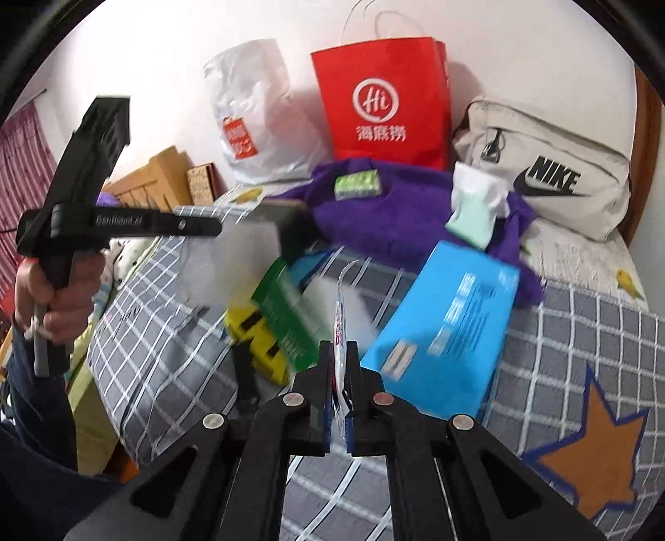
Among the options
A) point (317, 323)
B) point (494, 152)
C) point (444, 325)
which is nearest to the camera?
point (444, 325)

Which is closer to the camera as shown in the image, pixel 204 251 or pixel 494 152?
pixel 204 251

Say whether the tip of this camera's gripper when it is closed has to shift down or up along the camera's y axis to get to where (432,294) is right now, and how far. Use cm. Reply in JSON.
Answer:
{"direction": "up", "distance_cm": 2.8}

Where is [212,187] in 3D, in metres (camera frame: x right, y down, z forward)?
(-0.469, -0.360, 0.827)

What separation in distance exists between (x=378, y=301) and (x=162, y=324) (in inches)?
11.34

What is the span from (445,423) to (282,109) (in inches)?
20.88

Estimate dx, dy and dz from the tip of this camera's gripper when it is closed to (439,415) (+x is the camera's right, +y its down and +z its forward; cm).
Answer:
(6.0, 4.3, 0.0)

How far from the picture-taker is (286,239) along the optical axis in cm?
30.3

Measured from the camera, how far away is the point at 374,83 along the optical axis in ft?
1.098

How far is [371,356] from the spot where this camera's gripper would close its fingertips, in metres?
0.046

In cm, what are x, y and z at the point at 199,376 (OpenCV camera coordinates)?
(-14.9, 10.1, 23.4)

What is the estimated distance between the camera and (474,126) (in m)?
0.331

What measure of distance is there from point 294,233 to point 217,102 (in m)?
0.367

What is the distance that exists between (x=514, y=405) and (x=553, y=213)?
0.318 metres

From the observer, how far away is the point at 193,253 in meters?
0.202

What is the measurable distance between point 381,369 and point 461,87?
54.1cm

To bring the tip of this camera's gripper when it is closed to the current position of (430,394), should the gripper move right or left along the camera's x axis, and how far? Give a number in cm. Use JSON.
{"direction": "right", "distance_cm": 5.6}

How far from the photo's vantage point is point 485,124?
0.313 metres

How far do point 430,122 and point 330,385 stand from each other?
0.431 metres

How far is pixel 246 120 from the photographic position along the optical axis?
39.8cm

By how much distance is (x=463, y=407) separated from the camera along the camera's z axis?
12.9 centimetres

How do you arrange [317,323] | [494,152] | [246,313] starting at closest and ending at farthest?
[317,323]
[246,313]
[494,152]

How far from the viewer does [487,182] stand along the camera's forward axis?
273 millimetres

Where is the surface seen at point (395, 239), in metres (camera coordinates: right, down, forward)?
(0.063, -0.048, 0.273)

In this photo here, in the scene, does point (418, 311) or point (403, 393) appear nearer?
point (403, 393)

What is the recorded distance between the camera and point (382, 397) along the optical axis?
0.078 m

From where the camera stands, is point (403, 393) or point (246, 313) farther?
point (246, 313)
